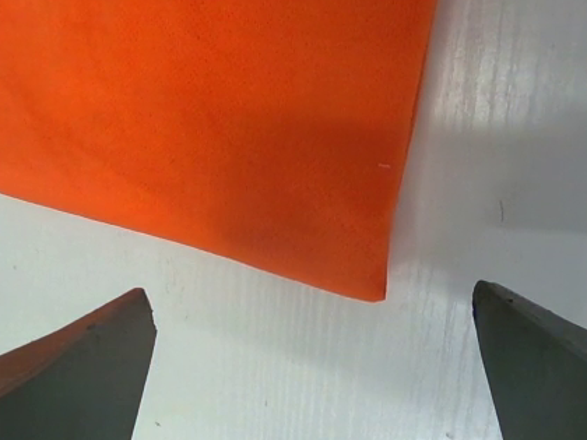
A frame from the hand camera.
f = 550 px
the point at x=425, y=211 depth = 17.1 cm
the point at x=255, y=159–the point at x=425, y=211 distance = 5.6 cm
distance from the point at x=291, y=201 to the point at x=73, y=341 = 8.3 cm
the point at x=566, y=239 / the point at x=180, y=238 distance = 12.6 cm
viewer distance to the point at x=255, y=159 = 17.3 cm
